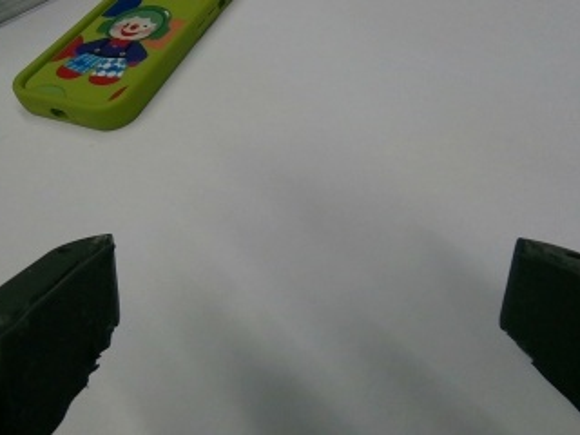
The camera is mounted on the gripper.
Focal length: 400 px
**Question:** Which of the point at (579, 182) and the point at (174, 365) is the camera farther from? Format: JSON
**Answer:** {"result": "point at (579, 182)"}

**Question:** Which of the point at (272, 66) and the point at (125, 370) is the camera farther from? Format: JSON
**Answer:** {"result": "point at (272, 66)"}

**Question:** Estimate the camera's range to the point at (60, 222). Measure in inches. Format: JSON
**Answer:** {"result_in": 6.6}

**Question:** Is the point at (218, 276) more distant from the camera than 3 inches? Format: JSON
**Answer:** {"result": true}

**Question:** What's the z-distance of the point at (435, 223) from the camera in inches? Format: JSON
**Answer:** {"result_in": 6.0}

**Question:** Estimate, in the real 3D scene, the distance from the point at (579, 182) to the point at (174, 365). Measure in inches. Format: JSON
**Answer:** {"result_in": 6.5}

